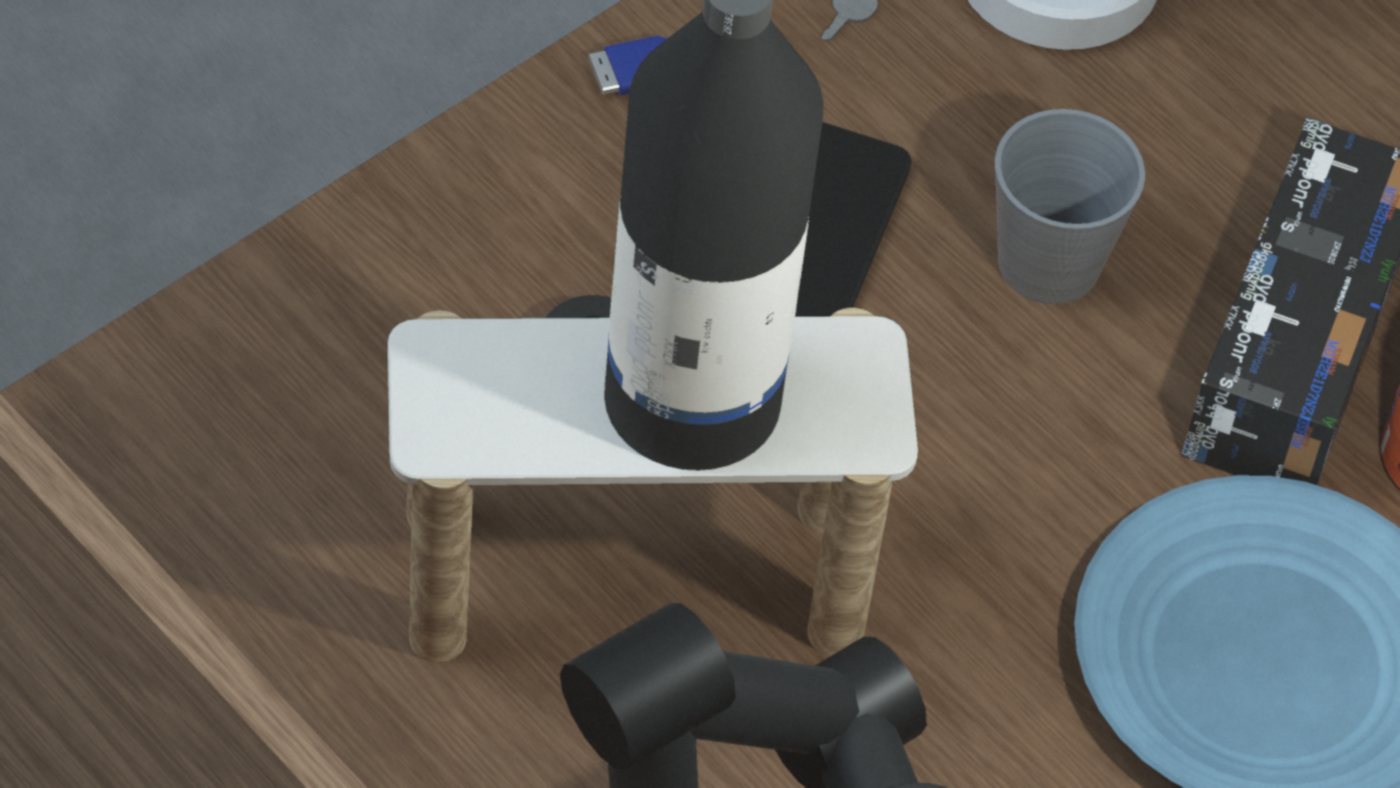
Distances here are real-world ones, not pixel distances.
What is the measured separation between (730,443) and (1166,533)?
30.3 centimetres

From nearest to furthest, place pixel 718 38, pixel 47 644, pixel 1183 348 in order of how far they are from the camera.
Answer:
pixel 718 38
pixel 47 644
pixel 1183 348

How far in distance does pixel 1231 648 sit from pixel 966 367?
0.724 ft

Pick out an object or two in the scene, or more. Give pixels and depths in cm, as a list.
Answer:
- bottle (711, 237): 197.2 cm
- plate (1249, 636): 228.3 cm

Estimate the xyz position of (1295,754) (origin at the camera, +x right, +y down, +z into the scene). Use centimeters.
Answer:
(30.6, 18.5, 224.4)

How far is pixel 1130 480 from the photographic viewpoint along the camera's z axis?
7.675 feet

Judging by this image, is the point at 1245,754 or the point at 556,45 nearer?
the point at 1245,754

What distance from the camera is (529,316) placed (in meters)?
2.375

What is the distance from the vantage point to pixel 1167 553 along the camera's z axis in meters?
2.300

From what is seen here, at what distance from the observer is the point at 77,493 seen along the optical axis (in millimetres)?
1960

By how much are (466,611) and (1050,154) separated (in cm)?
42.9

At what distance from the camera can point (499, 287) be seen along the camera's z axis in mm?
2385

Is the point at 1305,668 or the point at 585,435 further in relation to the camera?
the point at 1305,668

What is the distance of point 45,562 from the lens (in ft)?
6.567

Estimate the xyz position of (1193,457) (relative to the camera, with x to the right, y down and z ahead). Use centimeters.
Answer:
(26.6, 3.4, 234.6)

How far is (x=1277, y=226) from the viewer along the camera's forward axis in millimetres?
2355

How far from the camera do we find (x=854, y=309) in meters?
2.190

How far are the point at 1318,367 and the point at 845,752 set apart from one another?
0.424 m
